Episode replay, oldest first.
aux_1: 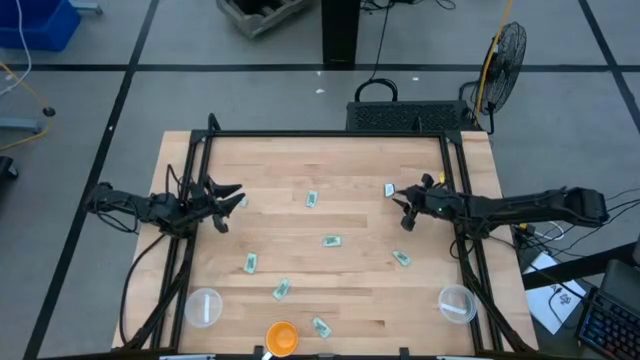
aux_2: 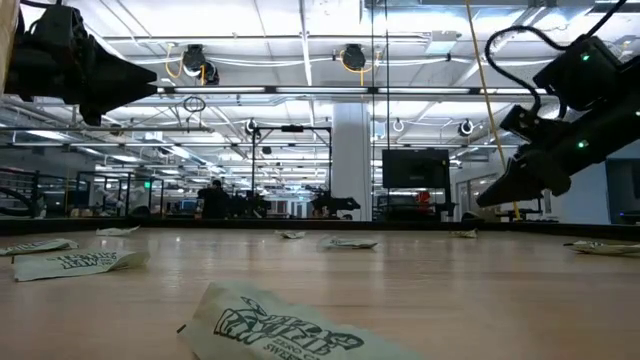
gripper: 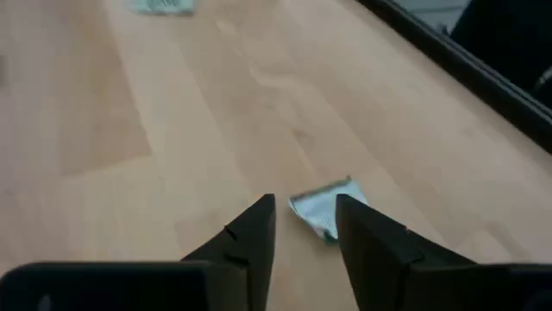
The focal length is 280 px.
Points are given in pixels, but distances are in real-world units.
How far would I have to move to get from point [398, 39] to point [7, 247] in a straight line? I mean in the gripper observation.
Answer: 38.1 cm
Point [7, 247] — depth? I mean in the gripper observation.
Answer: 13.0 cm
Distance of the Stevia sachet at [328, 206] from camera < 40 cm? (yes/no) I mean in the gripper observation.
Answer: yes
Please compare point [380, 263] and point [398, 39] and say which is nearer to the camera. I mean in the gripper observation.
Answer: point [380, 263]
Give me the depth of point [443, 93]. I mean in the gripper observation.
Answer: 27.2 cm
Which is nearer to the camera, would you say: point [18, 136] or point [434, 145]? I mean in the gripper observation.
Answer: point [18, 136]
